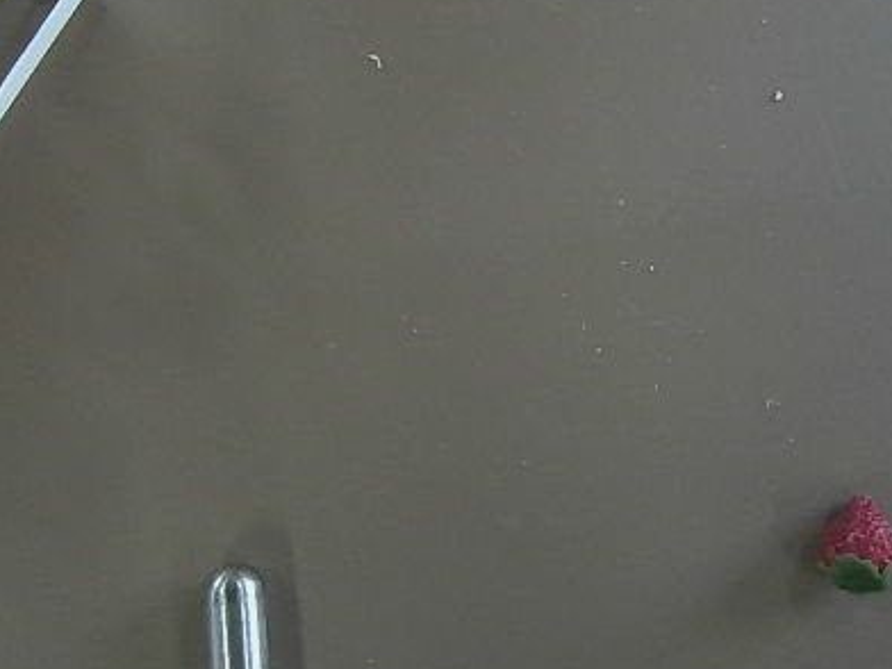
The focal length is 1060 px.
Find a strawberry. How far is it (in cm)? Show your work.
Position in the image: (863, 549)
Opposite edges: (831, 576), (891, 524)
Apparent size = sqrt((891 - 831)**2 + (576 - 524)**2) = 79 px
Physical size ~ 3.2 cm
Depth = focal length * physical size / apparent size = 1060 * 3.2 / 79 = 42.9 cm
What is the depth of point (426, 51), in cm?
46.0
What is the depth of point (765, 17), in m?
0.47
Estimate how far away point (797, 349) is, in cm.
45.0
